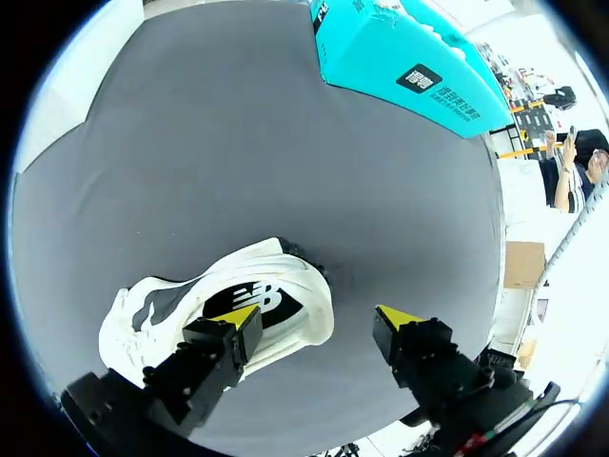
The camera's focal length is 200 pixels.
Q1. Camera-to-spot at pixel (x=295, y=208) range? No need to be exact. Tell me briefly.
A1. Around 22 centimeters.

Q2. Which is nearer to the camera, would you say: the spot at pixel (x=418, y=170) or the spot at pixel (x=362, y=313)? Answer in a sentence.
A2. The spot at pixel (x=362, y=313) is nearer the lens.

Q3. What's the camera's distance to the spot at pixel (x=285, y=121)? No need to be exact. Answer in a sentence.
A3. I'd estimate 21 centimeters.

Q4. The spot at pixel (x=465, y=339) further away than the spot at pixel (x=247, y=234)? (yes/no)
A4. Yes

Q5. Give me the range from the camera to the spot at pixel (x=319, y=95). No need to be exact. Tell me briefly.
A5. Looks like 23 centimeters.

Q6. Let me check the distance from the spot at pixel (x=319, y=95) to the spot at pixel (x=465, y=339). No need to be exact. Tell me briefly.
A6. roughly 64 centimeters

